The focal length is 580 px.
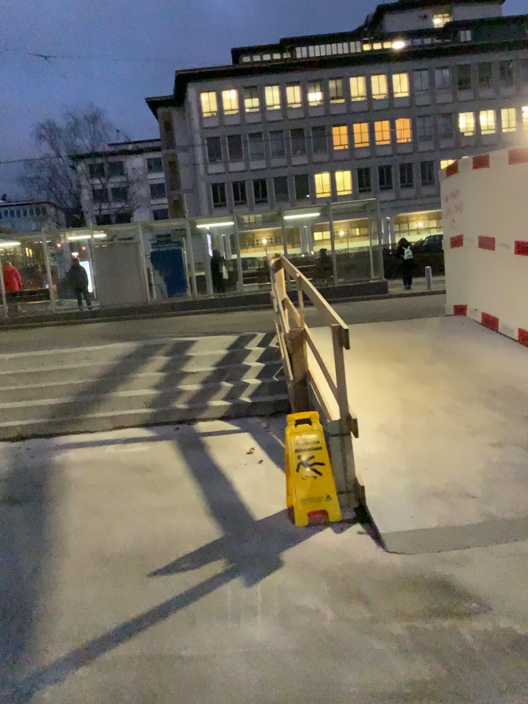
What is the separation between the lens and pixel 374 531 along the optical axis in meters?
3.16

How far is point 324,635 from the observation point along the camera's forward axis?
2355mm

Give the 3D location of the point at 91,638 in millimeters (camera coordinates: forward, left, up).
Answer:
(2473, 731, -1247)

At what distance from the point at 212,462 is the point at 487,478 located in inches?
89.1

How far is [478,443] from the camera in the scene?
4090 millimetres

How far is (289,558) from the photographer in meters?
3.02

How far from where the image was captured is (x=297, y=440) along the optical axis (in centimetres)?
356

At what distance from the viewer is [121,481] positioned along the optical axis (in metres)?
4.59

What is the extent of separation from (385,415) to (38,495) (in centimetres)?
279

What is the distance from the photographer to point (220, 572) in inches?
116

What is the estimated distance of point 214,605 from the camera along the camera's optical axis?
264 cm

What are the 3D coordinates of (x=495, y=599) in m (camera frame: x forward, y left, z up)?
(2.49, -0.99, -1.09)

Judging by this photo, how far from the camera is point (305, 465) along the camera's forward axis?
3.49 m

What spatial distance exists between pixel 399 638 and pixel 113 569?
5.01 ft

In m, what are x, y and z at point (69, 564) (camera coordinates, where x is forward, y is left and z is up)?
(3.16, 1.05, -1.19)

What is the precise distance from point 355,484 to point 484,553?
0.81 m
